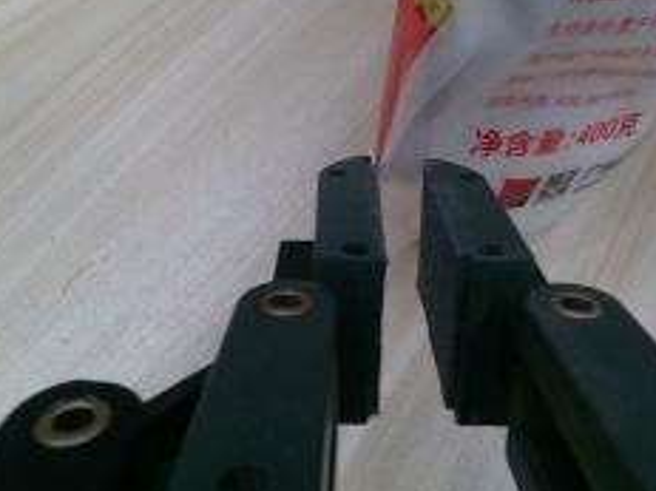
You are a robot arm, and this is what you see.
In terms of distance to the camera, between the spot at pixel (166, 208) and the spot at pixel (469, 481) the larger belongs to the spot at pixel (166, 208).
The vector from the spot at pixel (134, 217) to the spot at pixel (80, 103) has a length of 42 millimetres.
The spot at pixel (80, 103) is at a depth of 169 millimetres.
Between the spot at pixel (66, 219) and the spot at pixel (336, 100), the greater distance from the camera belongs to the spot at pixel (336, 100).
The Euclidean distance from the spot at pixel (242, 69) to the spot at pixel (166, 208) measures 51 millimetres.
